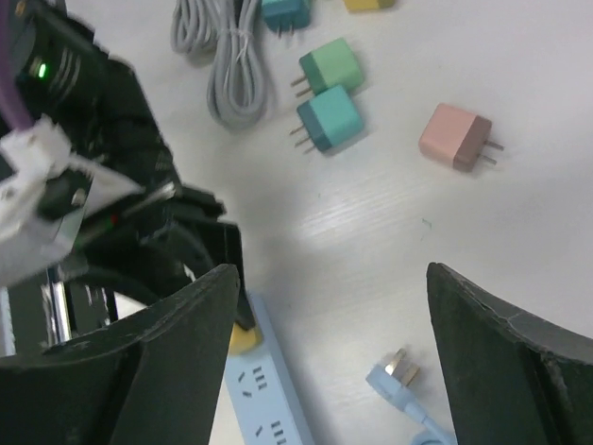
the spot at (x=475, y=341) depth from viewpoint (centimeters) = 9
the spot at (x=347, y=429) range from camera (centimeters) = 32
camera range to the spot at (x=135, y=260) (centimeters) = 27
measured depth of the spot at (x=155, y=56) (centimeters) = 46
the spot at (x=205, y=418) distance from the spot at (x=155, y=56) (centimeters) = 43
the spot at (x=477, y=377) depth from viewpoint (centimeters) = 9
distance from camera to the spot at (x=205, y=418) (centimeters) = 11
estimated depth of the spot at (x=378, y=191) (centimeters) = 35
